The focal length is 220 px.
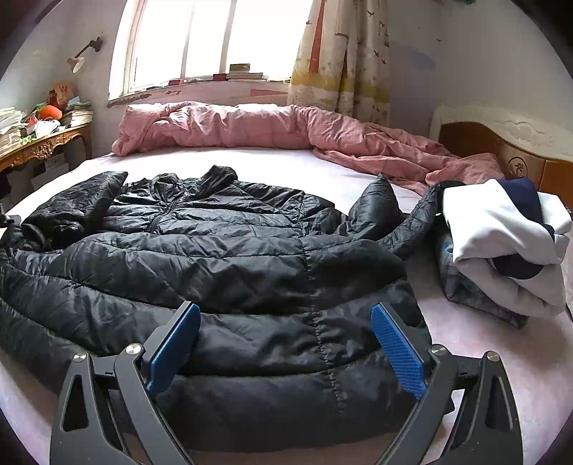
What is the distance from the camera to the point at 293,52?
1015mm

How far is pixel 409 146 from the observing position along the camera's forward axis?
0.65m

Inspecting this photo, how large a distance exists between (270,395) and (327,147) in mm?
859

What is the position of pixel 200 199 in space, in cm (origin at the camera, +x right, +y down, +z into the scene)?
(-14.5, -7.4, 35.5)

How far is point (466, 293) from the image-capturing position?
207 mm

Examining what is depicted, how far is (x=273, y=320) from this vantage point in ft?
0.43

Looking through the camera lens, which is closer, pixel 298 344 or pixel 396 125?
pixel 298 344

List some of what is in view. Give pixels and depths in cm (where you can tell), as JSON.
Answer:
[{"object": "rumpled pink duvet", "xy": [287, 125], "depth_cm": 87.4}, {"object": "pale pink bed sheet", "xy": [287, 161], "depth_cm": 70.1}, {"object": "black quilted puffer jacket", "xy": [229, 258], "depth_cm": 15.8}, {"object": "wooden headboard", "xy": [509, 154]}, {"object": "cluttered wooden side table", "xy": [39, 147]}]

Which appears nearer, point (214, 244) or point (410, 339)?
point (410, 339)

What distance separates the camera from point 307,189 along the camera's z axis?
48.8 centimetres

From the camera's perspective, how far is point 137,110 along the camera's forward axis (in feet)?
2.25

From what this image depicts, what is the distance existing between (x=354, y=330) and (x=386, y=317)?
3.6 centimetres

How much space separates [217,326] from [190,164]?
0.61 m

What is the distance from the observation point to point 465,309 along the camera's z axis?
0.662 ft

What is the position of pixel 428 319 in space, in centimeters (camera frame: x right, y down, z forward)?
(15.2, 8.2, 19.0)

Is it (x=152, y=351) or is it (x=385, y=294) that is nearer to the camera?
(x=152, y=351)

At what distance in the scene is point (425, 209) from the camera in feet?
0.82

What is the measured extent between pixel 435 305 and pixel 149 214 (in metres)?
0.41
